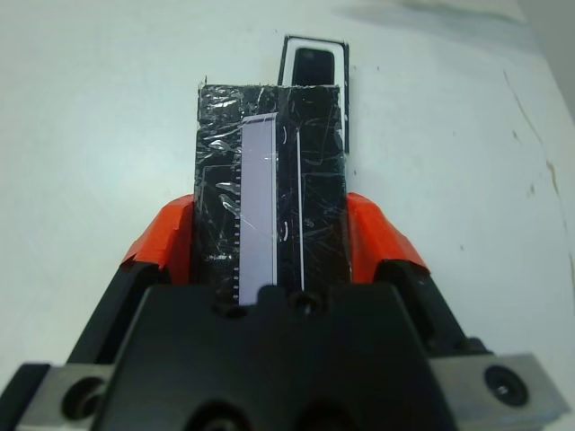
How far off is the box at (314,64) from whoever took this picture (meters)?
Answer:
about 0.188 meters
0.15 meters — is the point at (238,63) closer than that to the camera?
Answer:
no
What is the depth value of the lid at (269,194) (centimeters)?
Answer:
about 11.2 centimeters
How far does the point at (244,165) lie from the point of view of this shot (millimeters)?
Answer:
about 116 millimeters
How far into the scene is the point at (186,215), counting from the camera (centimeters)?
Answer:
about 10.5 centimeters
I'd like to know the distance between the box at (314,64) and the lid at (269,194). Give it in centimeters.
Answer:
about 13.0 centimeters
